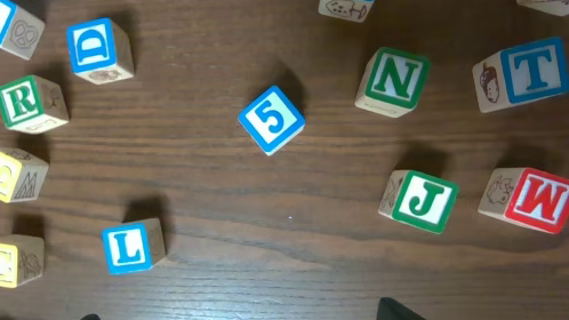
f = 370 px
> To swap the places of the green-edged cube at (31, 101) and the blue-framed cube at (272, 120), which way in the image must the blue-framed cube at (272, 120) move, right or left?
left
> If the yellow cube at (10, 255) slides left in the image, does the sideways gap between it and the blue-framed cube at (272, 120) get smaller?
no
> If this photo were flipped upside down, would the yellow cube at (10, 255) appear above the blue-framed cube at (272, 120)?
yes
